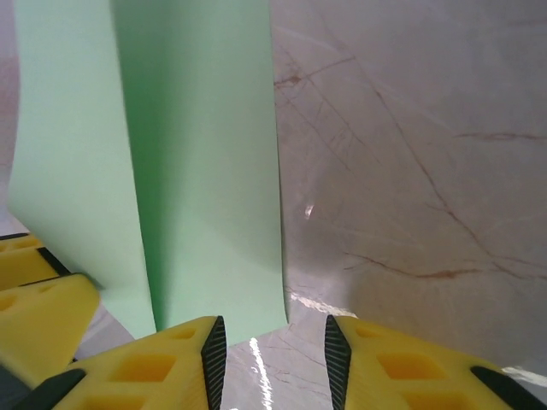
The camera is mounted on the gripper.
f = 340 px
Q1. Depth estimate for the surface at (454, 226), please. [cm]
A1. Approximately 6.7 centimetres.

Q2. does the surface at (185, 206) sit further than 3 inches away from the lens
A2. Yep.

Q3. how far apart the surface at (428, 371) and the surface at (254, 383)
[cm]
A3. Approximately 10.6 centimetres.

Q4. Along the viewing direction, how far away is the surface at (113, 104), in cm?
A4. Approximately 11.9 centimetres.

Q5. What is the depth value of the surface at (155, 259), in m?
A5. Approximately 0.152 metres.

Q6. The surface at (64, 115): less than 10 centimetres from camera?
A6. Nope.

